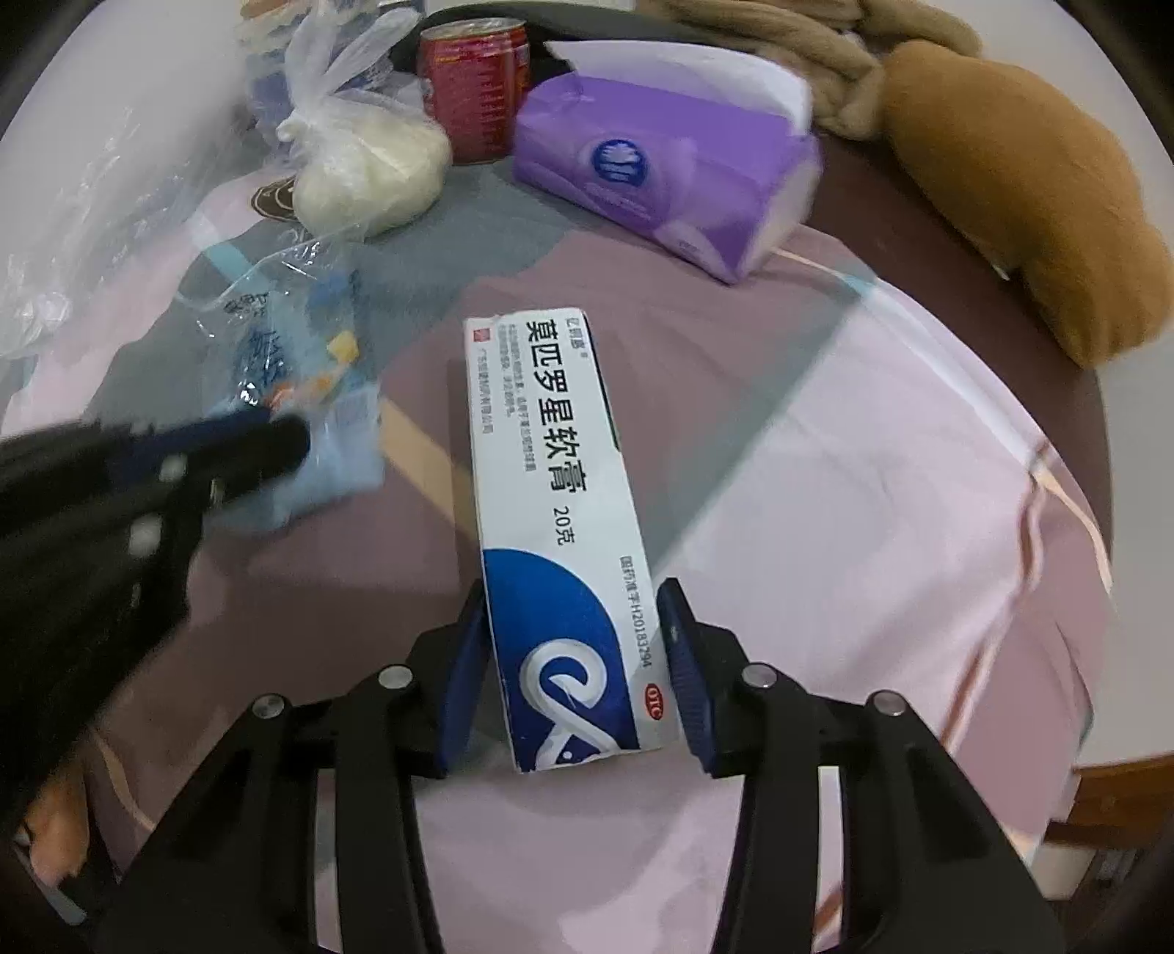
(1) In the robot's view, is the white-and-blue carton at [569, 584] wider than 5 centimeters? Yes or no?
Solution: No.
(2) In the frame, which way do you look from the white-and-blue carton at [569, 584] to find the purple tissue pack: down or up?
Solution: Up.
